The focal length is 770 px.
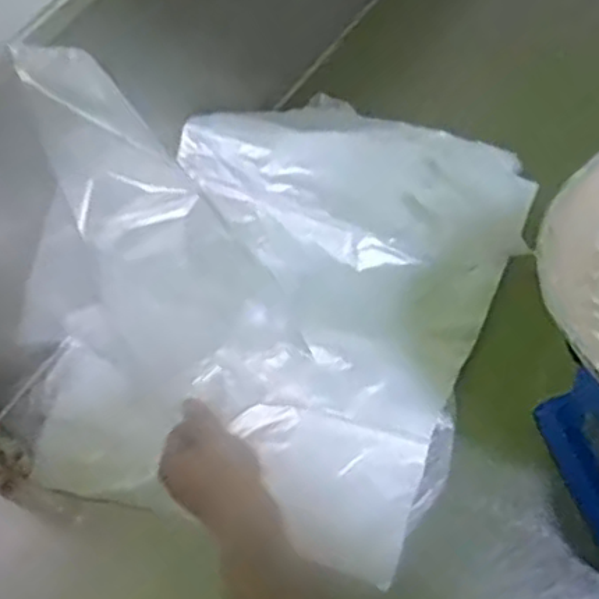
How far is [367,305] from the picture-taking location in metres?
0.883

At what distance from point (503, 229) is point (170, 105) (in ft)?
1.444

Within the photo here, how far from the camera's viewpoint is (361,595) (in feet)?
2.296

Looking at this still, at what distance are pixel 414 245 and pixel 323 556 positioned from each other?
37.8 centimetres

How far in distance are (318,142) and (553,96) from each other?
25.56 inches

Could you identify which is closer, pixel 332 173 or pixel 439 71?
pixel 332 173

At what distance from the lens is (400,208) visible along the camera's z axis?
36.61 inches

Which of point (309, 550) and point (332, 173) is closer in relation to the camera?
point (309, 550)

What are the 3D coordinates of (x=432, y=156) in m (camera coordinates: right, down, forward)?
(0.167, -0.174, 0.976)

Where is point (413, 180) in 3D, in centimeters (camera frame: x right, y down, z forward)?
(13.8, -14.0, 94.2)

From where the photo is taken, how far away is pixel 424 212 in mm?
919

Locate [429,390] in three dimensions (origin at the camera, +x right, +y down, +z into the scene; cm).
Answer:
(13.8, 9.6, 80.7)

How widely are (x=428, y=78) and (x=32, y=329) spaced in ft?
3.000

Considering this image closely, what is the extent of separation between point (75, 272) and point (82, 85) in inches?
7.36

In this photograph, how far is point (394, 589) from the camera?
704mm

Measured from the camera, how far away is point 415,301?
34.67 inches

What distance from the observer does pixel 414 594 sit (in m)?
0.700

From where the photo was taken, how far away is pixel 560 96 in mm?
1411

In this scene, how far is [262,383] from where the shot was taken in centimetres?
73.6

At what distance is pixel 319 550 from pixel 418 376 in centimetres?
21.5

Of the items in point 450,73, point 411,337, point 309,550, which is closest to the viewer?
point 309,550

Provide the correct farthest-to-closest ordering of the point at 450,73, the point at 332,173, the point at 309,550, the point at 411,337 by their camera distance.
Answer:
the point at 450,73
the point at 332,173
the point at 411,337
the point at 309,550

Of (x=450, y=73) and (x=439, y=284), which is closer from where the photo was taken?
(x=439, y=284)
